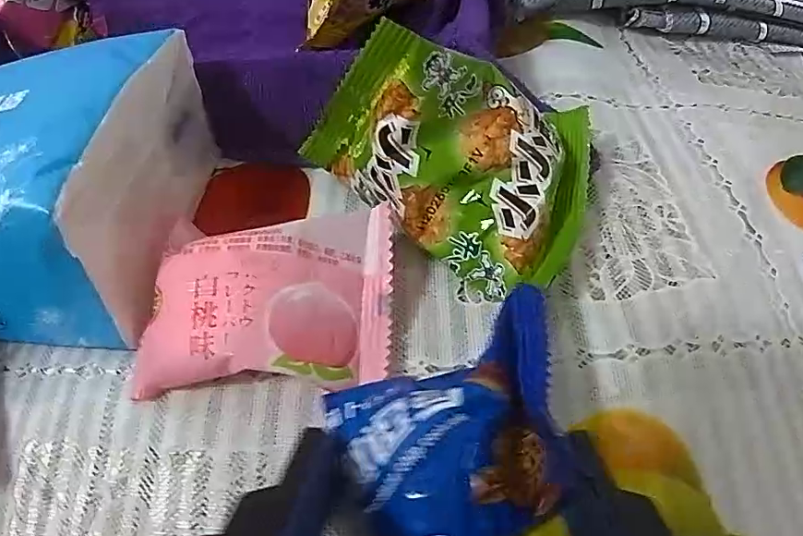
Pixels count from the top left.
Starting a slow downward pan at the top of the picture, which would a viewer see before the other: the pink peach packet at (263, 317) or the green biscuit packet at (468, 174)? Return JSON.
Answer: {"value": "the green biscuit packet"}
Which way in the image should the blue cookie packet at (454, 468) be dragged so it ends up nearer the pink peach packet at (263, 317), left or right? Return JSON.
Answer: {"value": "left"}
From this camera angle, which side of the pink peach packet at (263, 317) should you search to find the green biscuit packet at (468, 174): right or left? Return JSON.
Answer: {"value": "right"}
